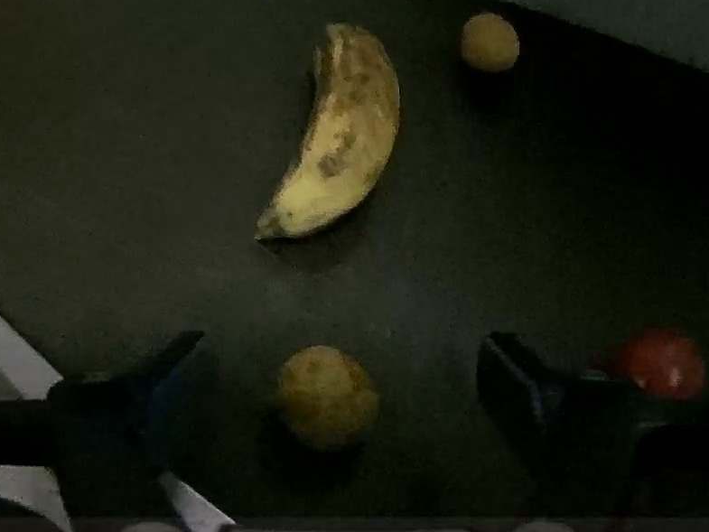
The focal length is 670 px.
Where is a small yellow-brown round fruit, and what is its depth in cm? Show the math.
Position in the image: (328, 394)
Edge pixels: (282, 419), (369, 376)
Size in the image = sqrt((369 - 282)^2 + (419 - 376)^2) = 97 px
True size ≈ 2.4 cm
Depth = focal length * true size / size in the image = 670 * 2.4 / 97 = 16.6 cm
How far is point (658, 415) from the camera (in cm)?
8.9
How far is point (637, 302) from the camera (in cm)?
22.6
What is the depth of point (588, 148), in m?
0.277
